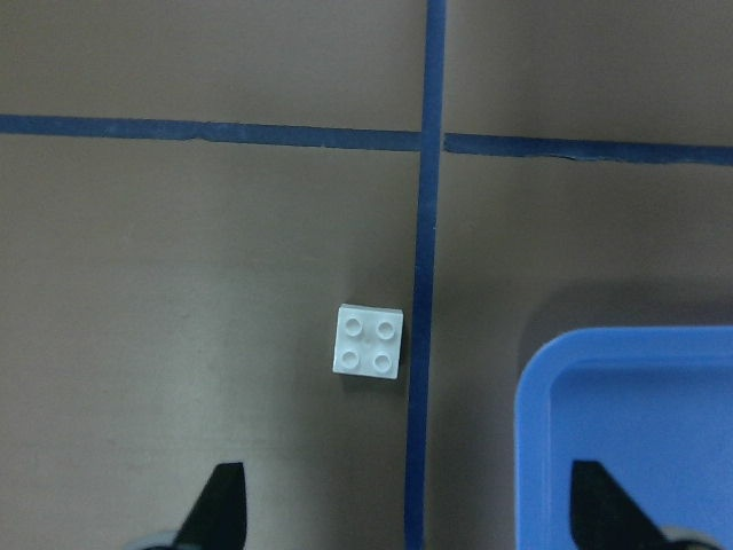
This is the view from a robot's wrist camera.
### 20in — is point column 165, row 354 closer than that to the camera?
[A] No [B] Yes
[B] Yes

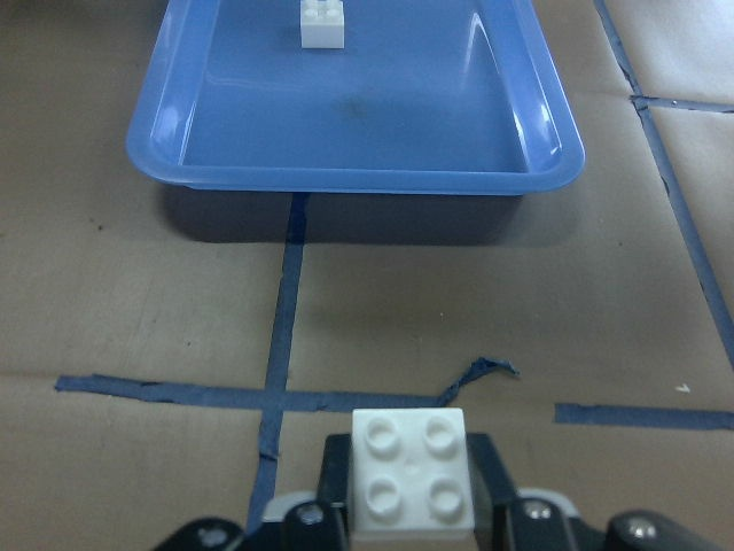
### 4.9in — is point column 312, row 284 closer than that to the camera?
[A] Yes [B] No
[B] No

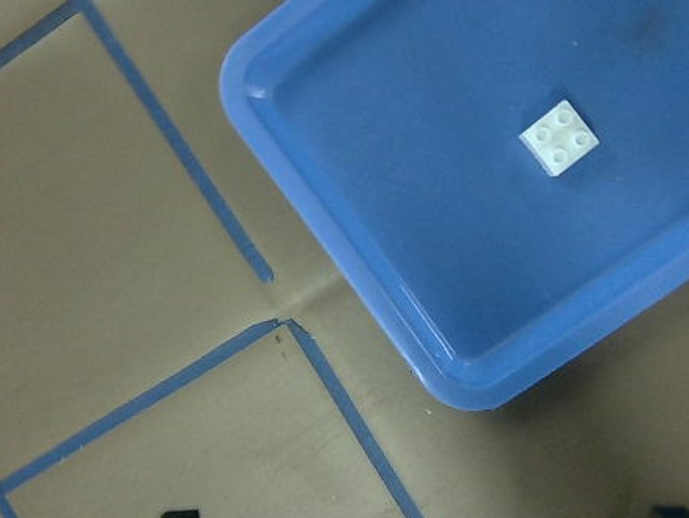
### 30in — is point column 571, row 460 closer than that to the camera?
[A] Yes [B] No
[A] Yes

